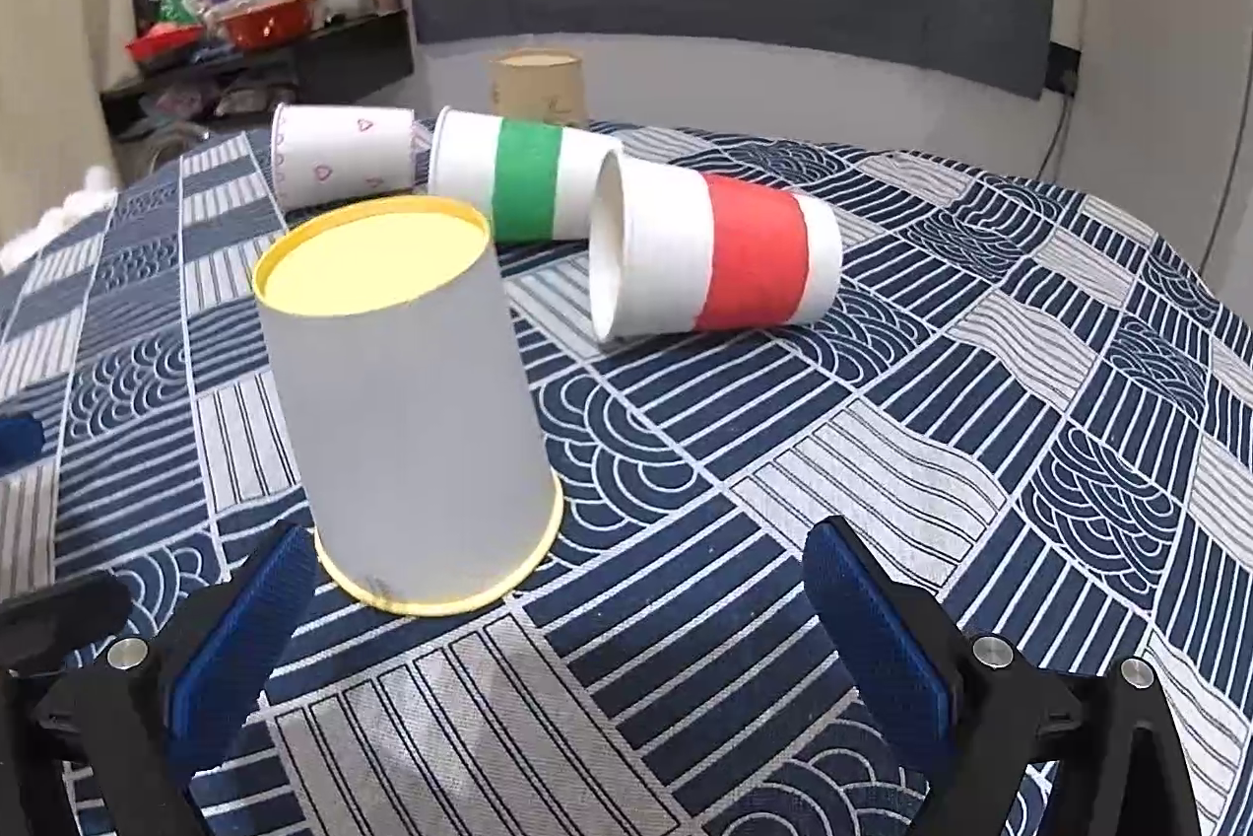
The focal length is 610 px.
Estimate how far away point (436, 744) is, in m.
0.12
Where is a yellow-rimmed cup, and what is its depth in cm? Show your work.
Position in the image: (435, 498)
Edge pixels: (289, 440), (524, 377)
Size in pixels = sqrt((524 - 289)^2 + (440 - 377)^2) = 243 px
Physical size: about 5.7 cm
Depth = focal length * physical size / size in pixels = 610 * 5.7 / 243 = 14.3 cm
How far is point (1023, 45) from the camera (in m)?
0.67
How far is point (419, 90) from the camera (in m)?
1.09
